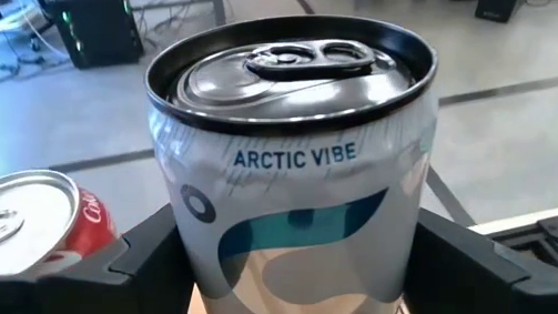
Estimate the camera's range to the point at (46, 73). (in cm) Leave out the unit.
258
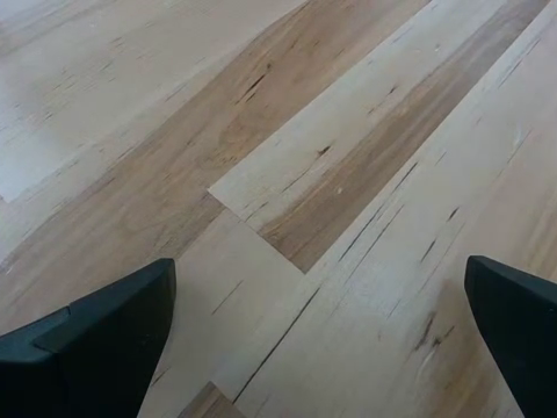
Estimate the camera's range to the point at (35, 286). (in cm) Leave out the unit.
11
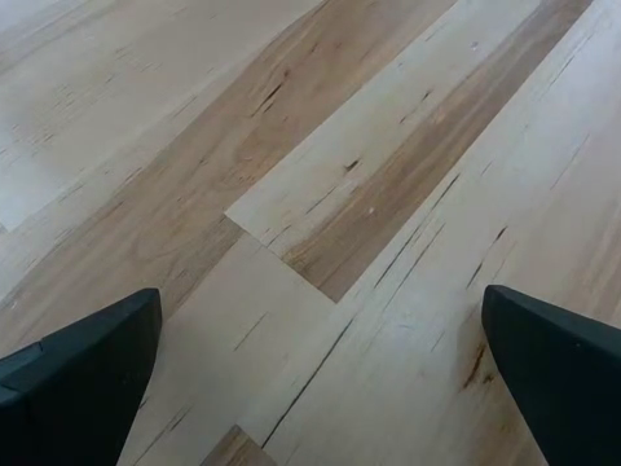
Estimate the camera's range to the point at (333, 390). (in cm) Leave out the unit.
11
